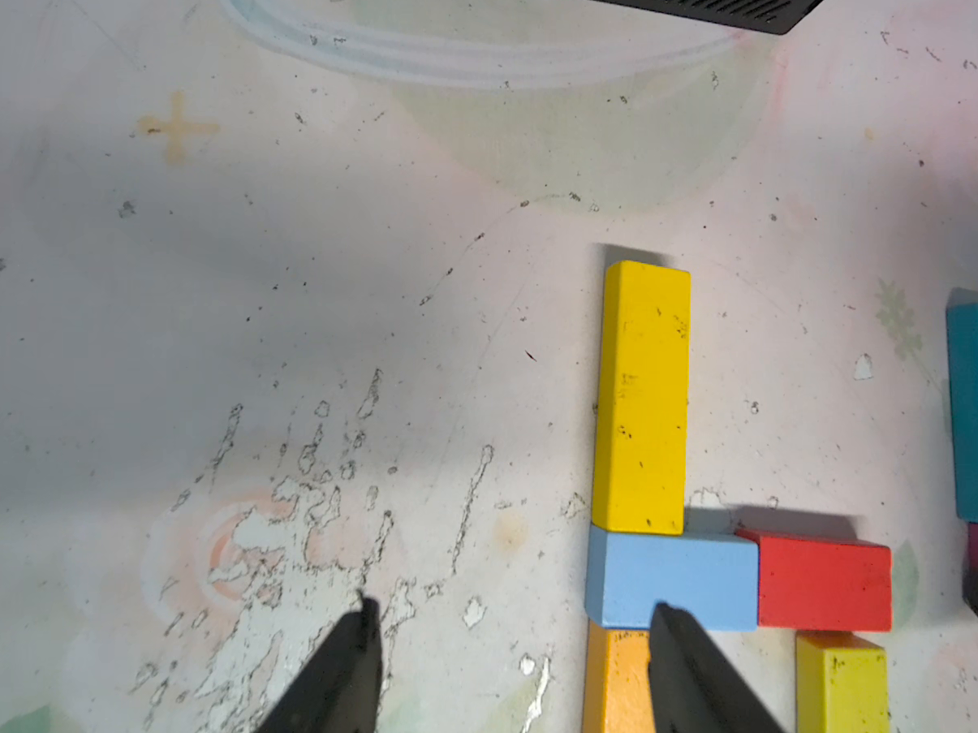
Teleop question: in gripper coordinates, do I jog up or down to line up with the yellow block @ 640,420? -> down
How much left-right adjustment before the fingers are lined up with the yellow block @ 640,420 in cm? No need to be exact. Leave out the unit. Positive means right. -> 4
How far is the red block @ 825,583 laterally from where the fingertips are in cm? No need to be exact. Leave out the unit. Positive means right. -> 11
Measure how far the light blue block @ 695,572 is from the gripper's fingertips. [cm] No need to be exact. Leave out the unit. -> 12
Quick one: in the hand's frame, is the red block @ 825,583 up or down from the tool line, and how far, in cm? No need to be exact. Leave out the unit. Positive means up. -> -9
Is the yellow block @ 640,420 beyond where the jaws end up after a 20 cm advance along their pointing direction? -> no
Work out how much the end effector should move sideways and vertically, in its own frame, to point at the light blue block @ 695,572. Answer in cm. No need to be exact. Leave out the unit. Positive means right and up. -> (6, -8)
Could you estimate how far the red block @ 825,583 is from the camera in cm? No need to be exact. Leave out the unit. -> 20
